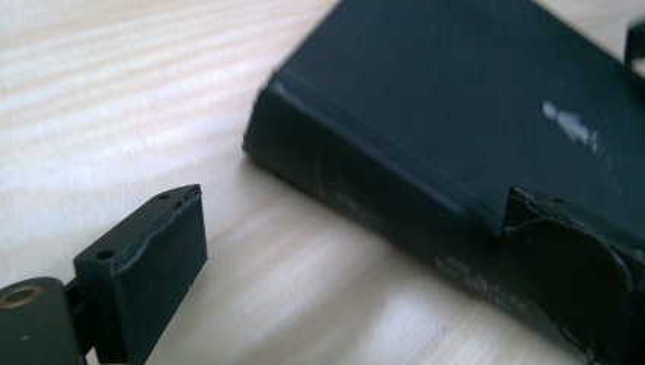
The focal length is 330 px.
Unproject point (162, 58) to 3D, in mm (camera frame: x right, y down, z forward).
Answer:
(-63, -49, 130)

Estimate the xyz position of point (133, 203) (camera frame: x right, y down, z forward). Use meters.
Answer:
(-0.060, 0.006, 0.105)

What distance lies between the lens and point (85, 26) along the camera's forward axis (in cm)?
12.5

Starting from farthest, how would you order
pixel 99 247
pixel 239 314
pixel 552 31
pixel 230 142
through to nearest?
pixel 552 31 → pixel 230 142 → pixel 239 314 → pixel 99 247

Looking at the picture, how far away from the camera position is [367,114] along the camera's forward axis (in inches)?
3.64

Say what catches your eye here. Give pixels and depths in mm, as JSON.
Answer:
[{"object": "book", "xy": [457, 98], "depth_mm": 107}]

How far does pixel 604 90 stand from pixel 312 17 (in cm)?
14.2

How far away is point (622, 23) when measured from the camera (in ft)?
0.99

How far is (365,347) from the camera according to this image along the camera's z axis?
10.9 centimetres

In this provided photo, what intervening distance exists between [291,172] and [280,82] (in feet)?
0.11

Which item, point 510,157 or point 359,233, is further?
point 359,233

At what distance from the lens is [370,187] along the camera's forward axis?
0.11 metres

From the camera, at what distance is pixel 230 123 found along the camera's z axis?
0.13 m

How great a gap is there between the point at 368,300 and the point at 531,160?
7.1cm

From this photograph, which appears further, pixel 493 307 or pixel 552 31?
pixel 552 31

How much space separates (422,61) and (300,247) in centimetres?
7.5

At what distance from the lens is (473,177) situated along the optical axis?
0.10 m

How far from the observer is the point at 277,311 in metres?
0.10
